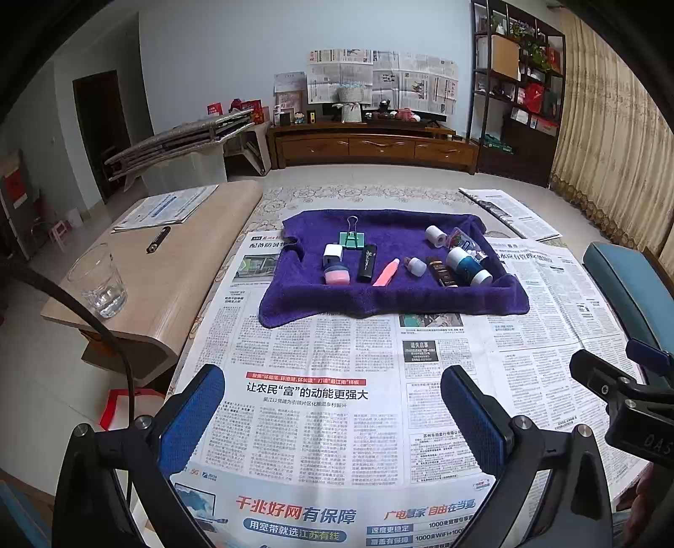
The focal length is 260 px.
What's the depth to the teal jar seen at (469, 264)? 343 millimeters
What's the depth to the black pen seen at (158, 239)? 403 millimeters
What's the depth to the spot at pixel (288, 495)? 183 millimeters
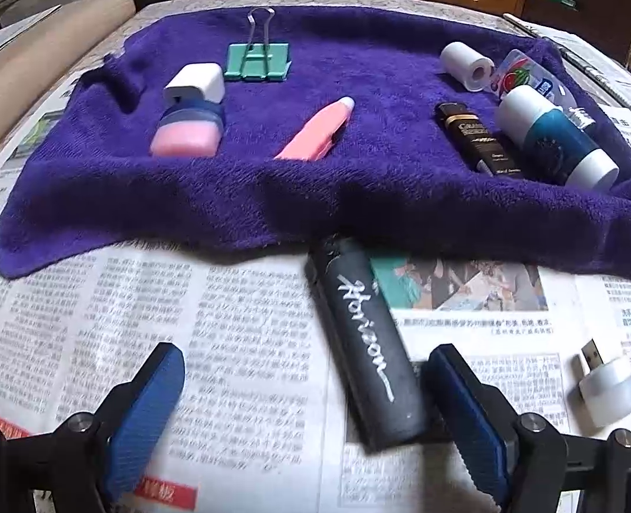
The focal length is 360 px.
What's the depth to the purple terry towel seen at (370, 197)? 124 millimeters
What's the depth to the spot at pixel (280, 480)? 96 millimeters
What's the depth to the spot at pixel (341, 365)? 119 millimeters
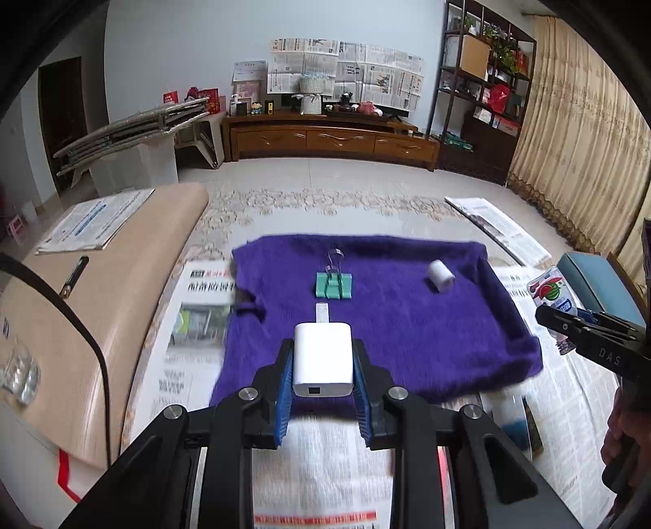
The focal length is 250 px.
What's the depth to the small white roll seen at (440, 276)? 302 millimeters
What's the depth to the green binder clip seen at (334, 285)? 290 millimeters
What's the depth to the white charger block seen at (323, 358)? 101 millimeters
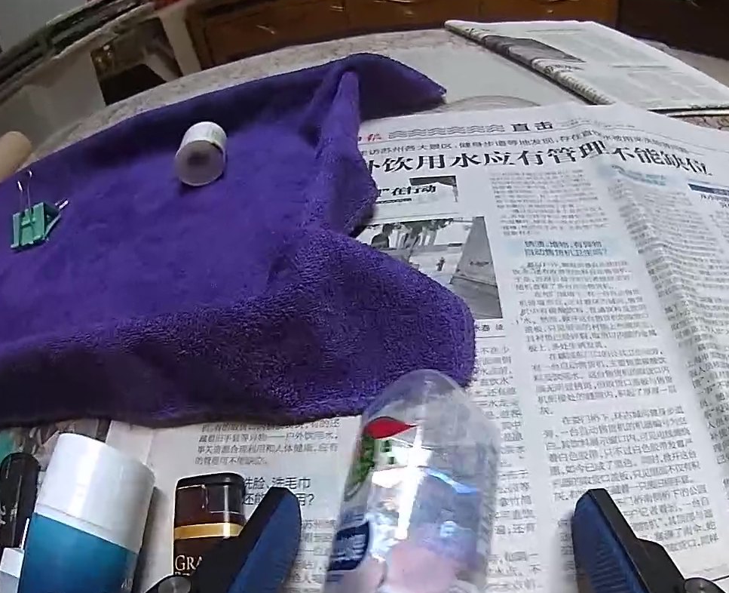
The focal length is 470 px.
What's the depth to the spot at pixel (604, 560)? 78 millimeters
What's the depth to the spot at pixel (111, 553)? 99 millimeters
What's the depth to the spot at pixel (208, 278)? 193 millimeters
